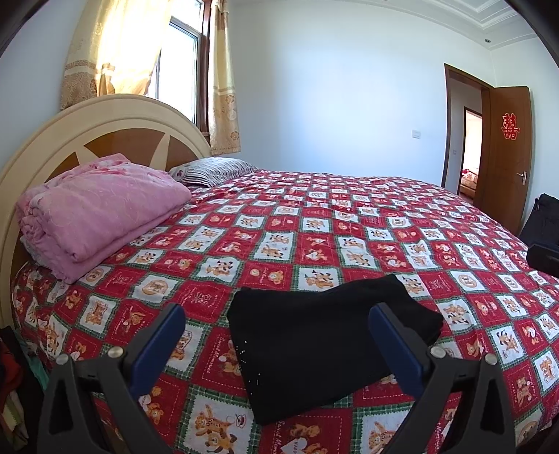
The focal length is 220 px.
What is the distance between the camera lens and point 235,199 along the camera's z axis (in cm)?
86.8

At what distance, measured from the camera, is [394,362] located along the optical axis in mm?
73

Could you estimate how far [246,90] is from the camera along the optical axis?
6.963 feet

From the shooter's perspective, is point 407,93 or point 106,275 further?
point 407,93

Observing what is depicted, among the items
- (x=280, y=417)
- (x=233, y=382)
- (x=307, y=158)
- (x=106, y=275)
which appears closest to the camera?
(x=280, y=417)

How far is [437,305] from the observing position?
31.7 cm

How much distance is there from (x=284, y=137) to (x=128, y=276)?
2243 millimetres

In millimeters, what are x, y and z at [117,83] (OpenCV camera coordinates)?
(-781, -726, 696)

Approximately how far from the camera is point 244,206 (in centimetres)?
77.5

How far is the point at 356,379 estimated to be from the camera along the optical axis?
0.199m

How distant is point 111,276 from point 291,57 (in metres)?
2.539

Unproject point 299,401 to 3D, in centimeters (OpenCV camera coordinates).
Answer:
(2.2, 18.3, 18.0)

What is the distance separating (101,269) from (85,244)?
72 mm

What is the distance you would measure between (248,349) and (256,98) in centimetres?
249.4

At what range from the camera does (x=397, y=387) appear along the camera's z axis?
18.9cm

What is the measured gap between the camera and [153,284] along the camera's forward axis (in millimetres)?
360

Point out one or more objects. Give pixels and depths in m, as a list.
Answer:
- folded pink blanket (97,211): 0.395 m
- bed (355,219): 0.679 m
- black pants (319,338): 0.250 m

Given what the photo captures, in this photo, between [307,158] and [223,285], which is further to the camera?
[307,158]
